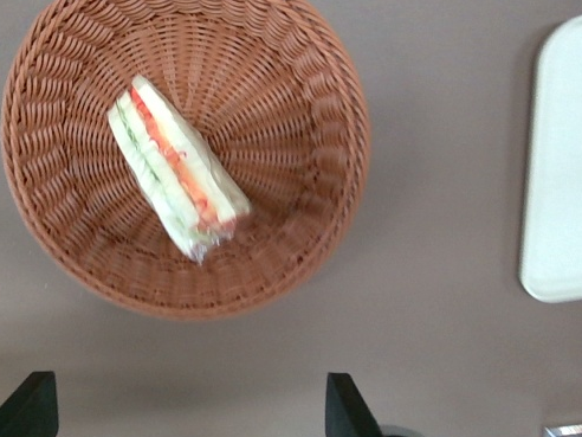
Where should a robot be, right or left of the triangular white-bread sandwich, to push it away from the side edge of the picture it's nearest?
left
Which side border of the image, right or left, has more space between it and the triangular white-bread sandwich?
right
